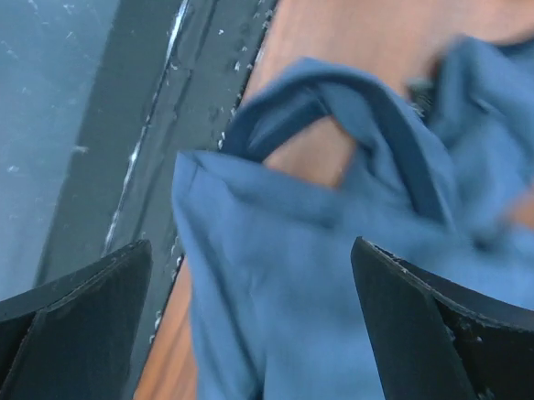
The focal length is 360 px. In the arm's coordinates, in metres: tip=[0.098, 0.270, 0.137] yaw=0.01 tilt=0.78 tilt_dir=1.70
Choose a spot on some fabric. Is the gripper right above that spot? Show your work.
Fabric: pixel (281, 346)
Where the gripper would land: (268, 214)
Error right in the image ≈ 0.010 m
Error up in the image ≈ -0.094 m
Image right, in the arm's axes = (cos(yaw), sin(yaw)) = (cos(0.01), sin(0.01)) = (1.000, 0.010)
Image up, in the arm's axes = (-sin(yaw), cos(yaw)) = (-0.010, 1.000)
Move = error right × image right + error up × image up = 0.010 × (1.000, 0.010) + (-0.094) × (-0.010, 1.000) = (0.011, -0.094) m
New position = tip + move = (0.098, 0.270) + (0.011, -0.094) = (0.109, 0.176) m
Length of the move = √(0.011² + (-0.094)²) = 0.095 m
Lined up (within 0.02 m)? 0.095 ≥ 0.02, so no
